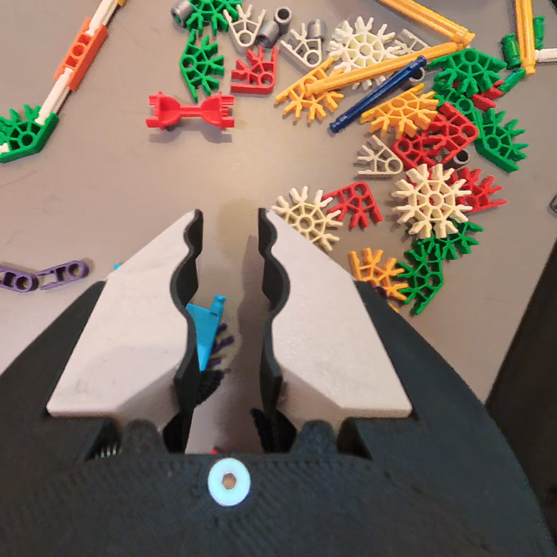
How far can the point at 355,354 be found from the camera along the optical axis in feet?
0.256

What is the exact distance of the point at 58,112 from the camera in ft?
0.512

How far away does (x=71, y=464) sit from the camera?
0.053m

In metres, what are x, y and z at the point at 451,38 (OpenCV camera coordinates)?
(0.088, -0.125, 0.178)

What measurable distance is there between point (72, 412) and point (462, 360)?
0.615ft

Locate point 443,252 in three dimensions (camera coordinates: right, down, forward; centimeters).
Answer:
(8.2, -1.5, 18.5)

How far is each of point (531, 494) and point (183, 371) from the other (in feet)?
0.197

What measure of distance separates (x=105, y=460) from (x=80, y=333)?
3.3 cm

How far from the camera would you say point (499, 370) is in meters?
0.197

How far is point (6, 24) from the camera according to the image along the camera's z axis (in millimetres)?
150

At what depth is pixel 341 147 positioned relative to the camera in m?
0.181

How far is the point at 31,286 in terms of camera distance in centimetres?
15.2

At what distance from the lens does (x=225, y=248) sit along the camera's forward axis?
6.78 inches

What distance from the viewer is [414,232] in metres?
0.176

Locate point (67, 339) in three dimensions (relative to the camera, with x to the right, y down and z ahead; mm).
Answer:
(-48, 14, 72)

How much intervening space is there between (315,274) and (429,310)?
114 mm

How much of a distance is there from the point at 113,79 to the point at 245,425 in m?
0.193

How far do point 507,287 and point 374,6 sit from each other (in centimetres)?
16.8
